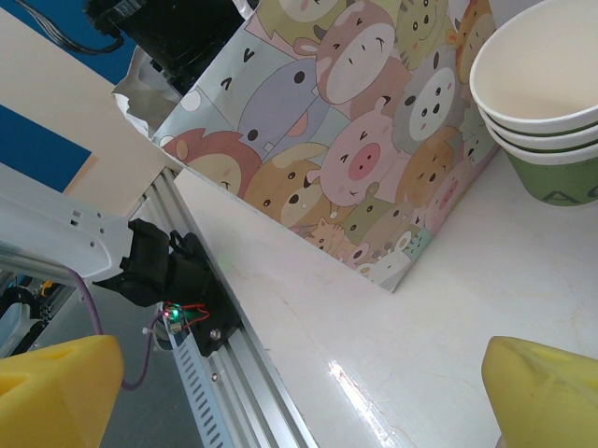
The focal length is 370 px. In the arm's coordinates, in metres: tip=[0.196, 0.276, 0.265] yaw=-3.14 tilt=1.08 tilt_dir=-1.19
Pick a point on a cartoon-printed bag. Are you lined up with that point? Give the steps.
Cartoon-printed bag: at (333, 116)
Spot straight below the gripper: (489, 398)
Error right in the picture: about -0.016 m
Error up in the picture: about 0.133 m
Picture right, in the arm's axes = (cos(yaw), sin(yaw)) = (cos(-3.14), sin(-3.14)) = (-1.000, -0.002)
Picture up, in the arm's axes = (-sin(yaw), cos(yaw)) = (0.002, -1.000)
Move = error right * picture right + error up * picture up = -0.016 * (-1.000, -0.002) + 0.133 * (0.002, -1.000) = (0.016, -0.133) m
New position = tip + move = (0.196, 0.276) + (0.016, -0.133) = (0.212, 0.143) m
Distance to move = sqrt(0.016^2 + (-0.133)^2) = 0.134 m
Lined up (within 0.02 m)? 0.134 >= 0.02, so no
